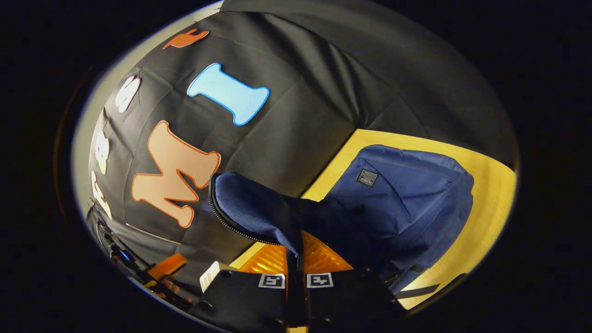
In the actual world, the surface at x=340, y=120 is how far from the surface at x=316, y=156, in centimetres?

18.4 cm

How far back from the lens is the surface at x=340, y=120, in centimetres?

50.7 cm

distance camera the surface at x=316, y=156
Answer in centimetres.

53.1 cm

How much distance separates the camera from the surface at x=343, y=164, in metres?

0.497 m

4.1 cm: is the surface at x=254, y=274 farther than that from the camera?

yes

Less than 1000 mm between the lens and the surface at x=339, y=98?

yes

